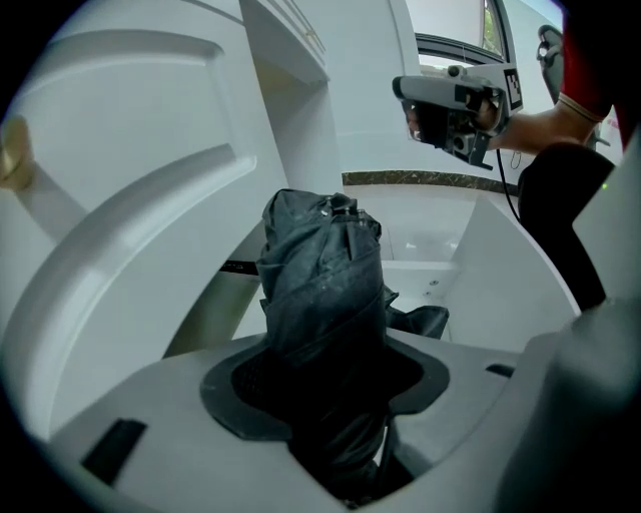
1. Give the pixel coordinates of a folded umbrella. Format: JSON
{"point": [324, 281]}
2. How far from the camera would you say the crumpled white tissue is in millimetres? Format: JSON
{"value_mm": null}
